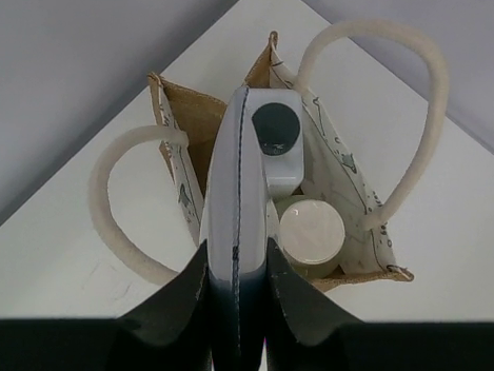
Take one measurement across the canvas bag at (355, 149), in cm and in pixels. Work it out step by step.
True size ~ 17.5 cm
Edge pixels: (337, 23), (374, 279)
Size in the image = sqrt((374 - 337)**2 + (279 - 23)**2) = 259 px
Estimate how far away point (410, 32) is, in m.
0.20
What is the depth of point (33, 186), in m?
0.47
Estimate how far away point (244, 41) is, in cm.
50.0
